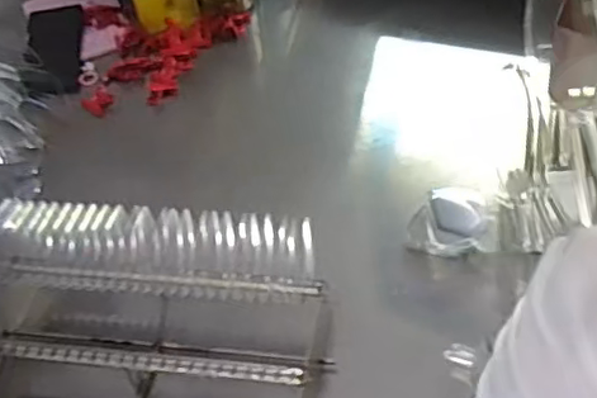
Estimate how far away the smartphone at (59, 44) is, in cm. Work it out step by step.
Edges: (56, 8), (54, 94)
Real span parallel to the image plane ~ 12.0 cm
Apparent span = sqrt((56 - 54)**2 + (94 - 8)**2) = 86 px
Focal length ~ 740 px
Distance from the camera = focal length * real span / apparent span = 740 * 12.0 / 86 = 103.3 cm
